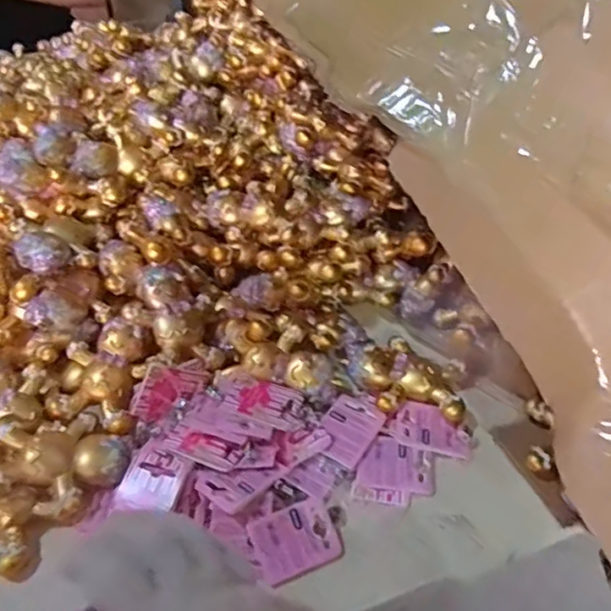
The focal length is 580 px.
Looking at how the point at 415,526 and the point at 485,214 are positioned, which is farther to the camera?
the point at 415,526

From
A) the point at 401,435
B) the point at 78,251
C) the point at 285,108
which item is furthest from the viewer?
the point at 285,108

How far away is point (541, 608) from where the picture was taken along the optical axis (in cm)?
105.1

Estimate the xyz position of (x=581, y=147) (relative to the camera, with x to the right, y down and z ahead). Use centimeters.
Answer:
(15.2, -8.7, 31.9)

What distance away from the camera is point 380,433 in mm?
496

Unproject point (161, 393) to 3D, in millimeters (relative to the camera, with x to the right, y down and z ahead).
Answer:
(-123, 75, 494)

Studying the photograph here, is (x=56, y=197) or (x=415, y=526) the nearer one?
(x=415, y=526)

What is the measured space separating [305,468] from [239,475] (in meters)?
0.056

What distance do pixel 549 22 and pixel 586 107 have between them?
5.9 cm

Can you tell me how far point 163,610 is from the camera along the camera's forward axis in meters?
0.280

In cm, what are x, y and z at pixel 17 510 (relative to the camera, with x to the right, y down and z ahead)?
(-22.8, 16.2, 45.8)

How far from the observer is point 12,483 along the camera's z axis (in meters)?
0.456

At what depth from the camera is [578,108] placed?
324 millimetres

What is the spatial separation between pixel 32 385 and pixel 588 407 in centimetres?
45.3

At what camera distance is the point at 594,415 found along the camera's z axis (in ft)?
1.062

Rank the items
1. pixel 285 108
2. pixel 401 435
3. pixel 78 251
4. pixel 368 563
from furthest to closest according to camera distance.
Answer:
pixel 285 108 > pixel 78 251 > pixel 401 435 > pixel 368 563

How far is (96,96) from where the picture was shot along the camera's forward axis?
0.690 meters

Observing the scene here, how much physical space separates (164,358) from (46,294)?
0.127 meters

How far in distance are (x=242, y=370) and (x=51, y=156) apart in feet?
1.145

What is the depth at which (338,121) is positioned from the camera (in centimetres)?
68.3

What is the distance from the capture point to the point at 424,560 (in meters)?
0.446

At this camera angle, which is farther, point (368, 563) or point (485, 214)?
point (368, 563)

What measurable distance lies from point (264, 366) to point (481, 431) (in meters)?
0.199
